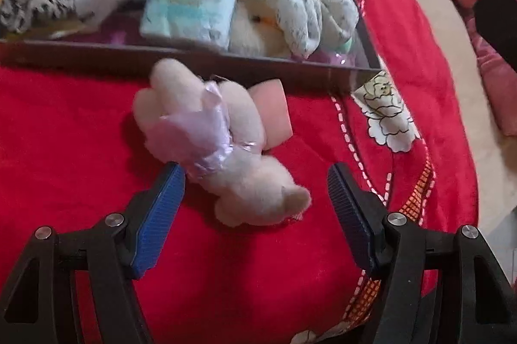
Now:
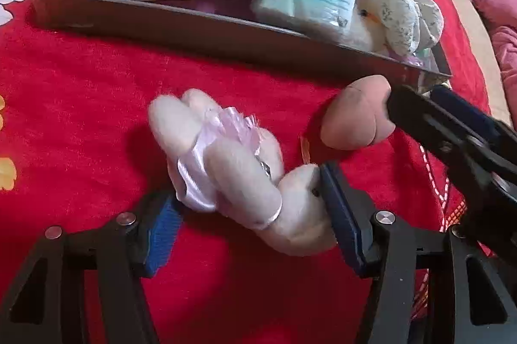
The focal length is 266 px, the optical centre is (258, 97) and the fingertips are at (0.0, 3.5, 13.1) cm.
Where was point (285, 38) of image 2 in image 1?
[168, 55]
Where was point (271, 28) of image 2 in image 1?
[152, 49]
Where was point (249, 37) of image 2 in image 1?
[138, 59]
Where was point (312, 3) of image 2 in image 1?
[184, 22]
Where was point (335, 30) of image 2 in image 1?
[209, 42]
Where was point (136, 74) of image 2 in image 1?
[66, 97]
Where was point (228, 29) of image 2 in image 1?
[120, 55]
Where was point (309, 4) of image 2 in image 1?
[182, 24]
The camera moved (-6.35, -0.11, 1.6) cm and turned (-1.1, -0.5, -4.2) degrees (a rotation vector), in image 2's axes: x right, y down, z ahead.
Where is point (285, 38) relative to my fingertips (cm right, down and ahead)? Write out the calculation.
In image 1: (168, 55)
Lens distortion: small
Corrected for the turn = (168, 55) rotated by (1.1, 0.5, 4.2) degrees = (174, 43)
Shift in x = 174 - 285 = -111 px
Pixels from centre = 174 - 258 = -84 px
Depth = (focal length * move right - pixels from centre * move ahead) / shift = (266 * (-6.35) - (-84) * 1.6) / (-111) = (-1689.1 - (-134.4)) / (-111) = -1554.7 / (-111) = 14.0 cm
Right of the camera = (x - centre x) * depth / focal length = (285 - 258) * 14.0 / 266 = 1.4 cm
Down from the camera = (y - centre y) * depth / focal length = (38 - 97) * 14.0 / 266 = -3.1 cm
From the fingertips = (right, down, depth) - fingertips = (1.4, -3.1, 14.0) - (0.0, 3.5, 13.1) = (1.4, -6.6, 0.9) cm
Between the fingers? no
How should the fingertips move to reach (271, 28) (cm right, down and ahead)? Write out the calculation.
In image 1: (152, 49)
Lens distortion: small
Corrected for the turn = (152, 49) rotated by (1.1, 0.5, 4.2) degrees = (158, 36)
Shift in x = 158 - 271 = -113 px
Pixels from centre = 158 - 258 = -100 px
Depth = (focal length * move right - pixels from centre * move ahead) / shift = (266 * (-6.35) - (-100) * 1.6) / (-113) = (-1689.1 - (-160)) / (-113) = -1529.1 / (-113) = 13.5 cm
Right of the camera = (x - centre x) * depth / focal length = (271 - 258) * 13.5 / 266 = 0.7 cm
Down from the camera = (y - centre y) * depth / focal length = (28 - 97) * 13.5 / 266 = -3.5 cm
From the fingertips = (right, down, depth) - fingertips = (0.7, -3.5, 13.5) - (0.0, 3.5, 13.1) = (0.7, -7.0, 0.4) cm
Between the fingers? no
